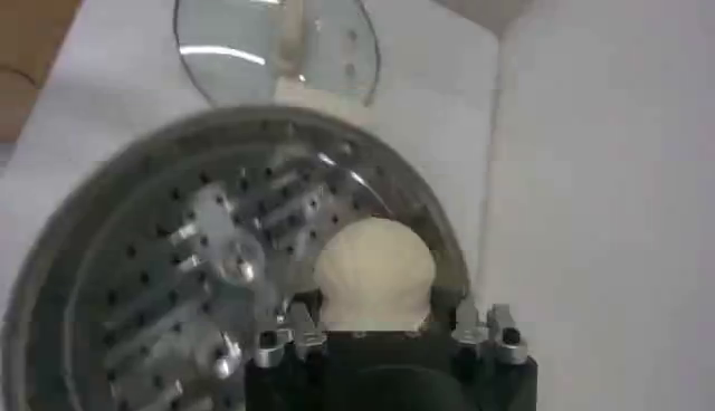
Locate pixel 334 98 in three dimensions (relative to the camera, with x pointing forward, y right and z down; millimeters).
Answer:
(309, -23, -95)

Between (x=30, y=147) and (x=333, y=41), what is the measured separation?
392 millimetres

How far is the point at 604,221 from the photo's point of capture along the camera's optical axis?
403 mm

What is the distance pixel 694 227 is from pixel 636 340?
0.375 ft

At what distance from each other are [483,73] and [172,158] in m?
0.545

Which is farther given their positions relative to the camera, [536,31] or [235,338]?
[536,31]

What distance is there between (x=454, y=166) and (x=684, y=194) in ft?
0.959

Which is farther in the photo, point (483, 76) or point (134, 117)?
point (483, 76)

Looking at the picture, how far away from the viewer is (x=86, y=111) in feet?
1.379

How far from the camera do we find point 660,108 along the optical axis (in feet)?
1.250

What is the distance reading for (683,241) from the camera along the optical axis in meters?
0.329

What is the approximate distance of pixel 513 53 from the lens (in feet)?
2.095

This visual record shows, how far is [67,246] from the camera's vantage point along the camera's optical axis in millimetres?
225

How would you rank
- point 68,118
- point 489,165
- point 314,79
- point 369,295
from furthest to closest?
point 489,165, point 314,79, point 68,118, point 369,295

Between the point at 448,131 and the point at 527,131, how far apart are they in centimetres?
11.7

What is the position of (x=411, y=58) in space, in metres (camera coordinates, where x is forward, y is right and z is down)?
(0.590, 0.079, -0.246)

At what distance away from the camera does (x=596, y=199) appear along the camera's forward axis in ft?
1.378

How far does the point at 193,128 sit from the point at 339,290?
148 mm

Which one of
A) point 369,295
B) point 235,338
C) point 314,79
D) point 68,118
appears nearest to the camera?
point 369,295

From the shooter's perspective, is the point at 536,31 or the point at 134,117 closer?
the point at 134,117

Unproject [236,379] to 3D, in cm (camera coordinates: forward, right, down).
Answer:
(29.0, -9.9, 13.1)

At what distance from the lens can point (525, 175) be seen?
1.754 ft

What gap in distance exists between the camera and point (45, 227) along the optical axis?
0.200m
